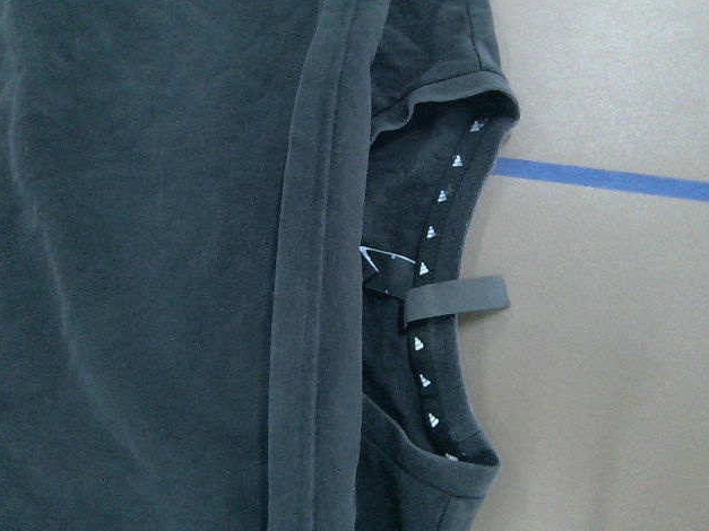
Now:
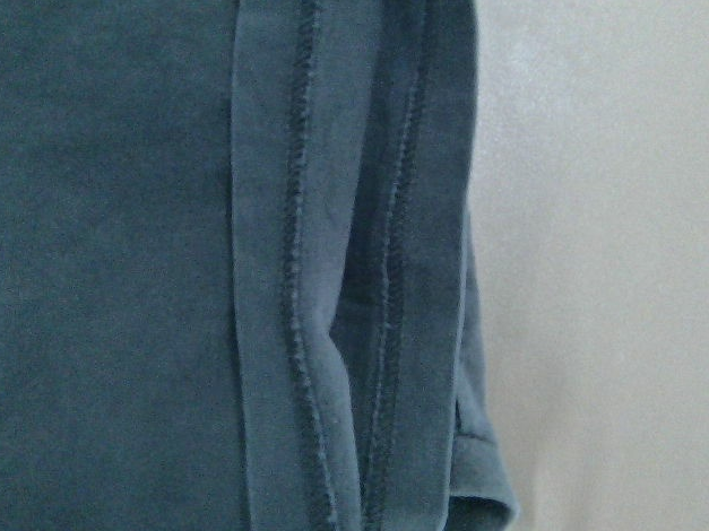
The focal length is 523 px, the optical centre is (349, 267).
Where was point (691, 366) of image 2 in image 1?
[668, 19]
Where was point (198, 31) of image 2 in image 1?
out of view
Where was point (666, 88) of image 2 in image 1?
out of view
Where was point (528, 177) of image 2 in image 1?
out of view
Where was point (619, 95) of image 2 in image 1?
out of view
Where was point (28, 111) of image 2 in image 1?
out of view
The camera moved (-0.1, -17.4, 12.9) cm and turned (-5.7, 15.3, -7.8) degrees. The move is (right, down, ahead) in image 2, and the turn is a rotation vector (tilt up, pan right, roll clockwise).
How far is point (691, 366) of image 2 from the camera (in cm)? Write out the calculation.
Same point in image 1: (668, 19)
Lens distortion: small
Without the rotation = (668, 19) rotated by (5.7, -15.3, 7.8) degrees = (540, 22)
Disparity in y = 22 − 366 = -344 px
Pixels from centre = 22 − 267 = -245 px
Depth = (focal length × move down − pixels from centre × move ahead) ÷ disparity = (523 × (-17.4) − (-245) × 12.9) ÷ (-344) = (-9100.2 − (-3160.5)) ÷ (-344) = -5939.7 ÷ (-344) = 17.3 cm
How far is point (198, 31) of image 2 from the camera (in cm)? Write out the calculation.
Same point in image 1: out of view, so can't triangulate
Estimated depth ≈ 14.7 cm
